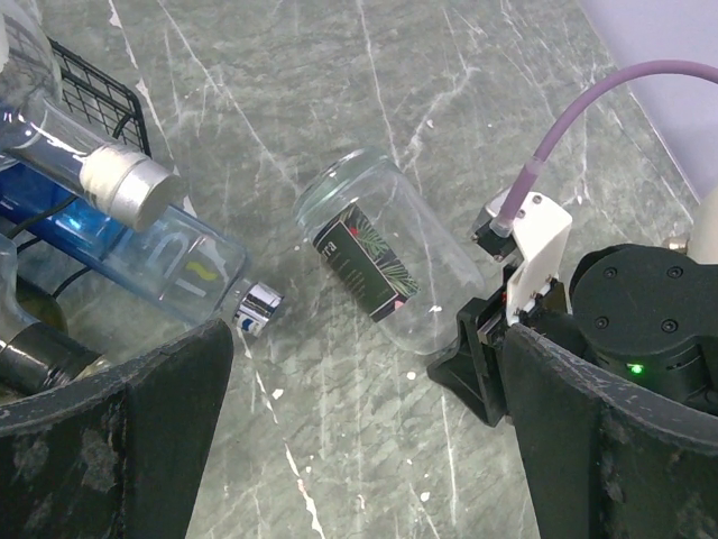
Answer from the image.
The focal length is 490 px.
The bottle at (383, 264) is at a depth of 34.3 cm.
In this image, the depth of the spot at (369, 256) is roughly 34.1 cm.
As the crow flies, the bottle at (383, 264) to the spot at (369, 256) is 1.1 cm.
